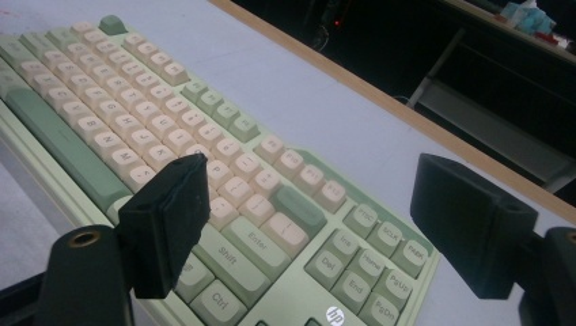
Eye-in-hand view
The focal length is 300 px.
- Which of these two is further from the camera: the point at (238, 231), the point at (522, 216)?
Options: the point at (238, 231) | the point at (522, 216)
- the point at (238, 231)
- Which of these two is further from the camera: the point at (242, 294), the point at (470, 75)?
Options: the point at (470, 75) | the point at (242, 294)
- the point at (470, 75)
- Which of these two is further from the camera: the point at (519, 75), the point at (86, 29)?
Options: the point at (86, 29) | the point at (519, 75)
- the point at (519, 75)
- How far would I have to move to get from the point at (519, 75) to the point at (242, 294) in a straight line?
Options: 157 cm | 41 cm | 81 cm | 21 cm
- 157 cm
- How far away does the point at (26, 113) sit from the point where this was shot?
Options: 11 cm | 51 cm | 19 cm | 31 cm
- 19 cm
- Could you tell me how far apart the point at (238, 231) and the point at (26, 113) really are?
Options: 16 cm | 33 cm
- 16 cm
